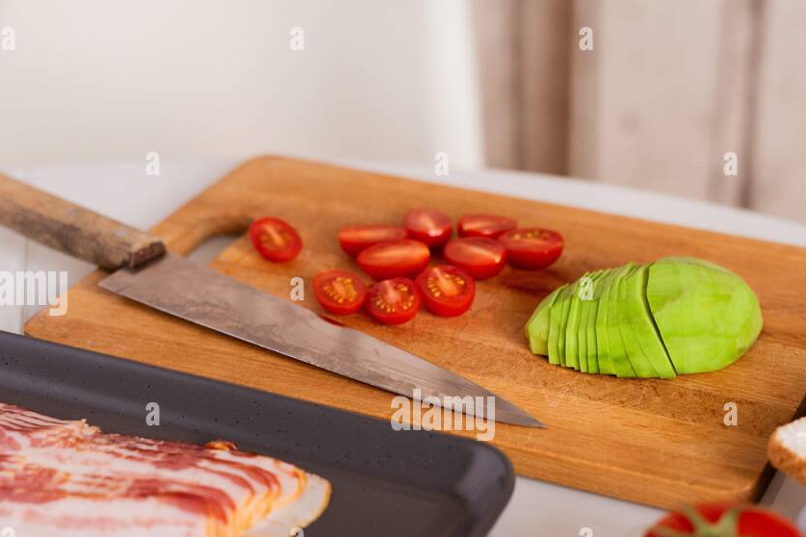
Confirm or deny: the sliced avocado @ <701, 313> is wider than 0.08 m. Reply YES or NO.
NO
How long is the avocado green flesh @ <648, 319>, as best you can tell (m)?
0.10 m
